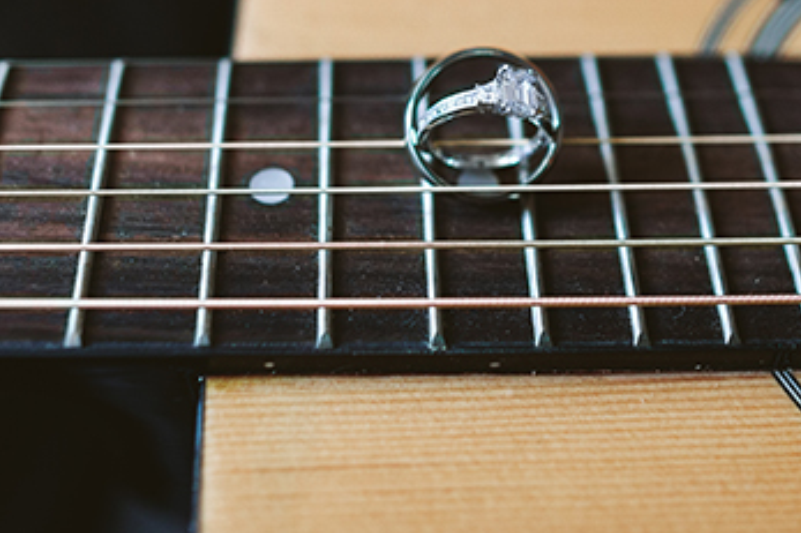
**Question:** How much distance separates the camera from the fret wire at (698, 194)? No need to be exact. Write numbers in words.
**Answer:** Twenty-one centimetres

